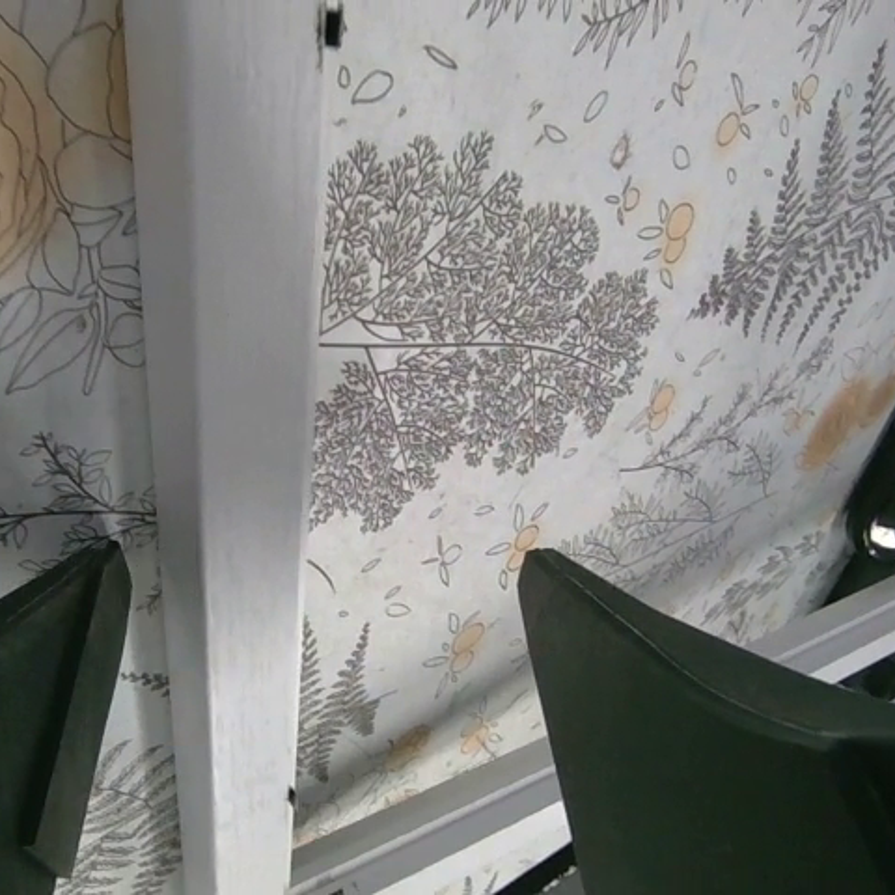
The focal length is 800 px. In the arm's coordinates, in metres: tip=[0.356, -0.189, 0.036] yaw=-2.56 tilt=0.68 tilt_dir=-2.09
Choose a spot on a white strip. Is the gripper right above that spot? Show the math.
White strip: at (222, 55)
Going straight down, the gripper lands at: (314, 549)
Offset right in the picture ≈ -0.012 m
Offset up in the picture ≈ 0.084 m
Picture right, in the arm's axes = (cos(yaw), sin(yaw)) = (cos(-2.56), sin(-2.56)) = (-0.836, -0.549)
Picture up, in the arm's axes = (-sin(yaw), cos(yaw)) = (0.549, -0.836)
Move = offset right × picture right + offset up × picture up = -0.012 × (-0.836, -0.549) + 0.084 × (0.549, -0.836) = (0.056, -0.064) m
Goal = tip + move = (0.356, -0.189) + (0.056, -0.064) = (0.412, -0.253) m
Distance to move = √(0.056² + (-0.064)²) = 0.085 m
Lined up (within 0.02 m)? 0.085 ≥ 0.02, so no
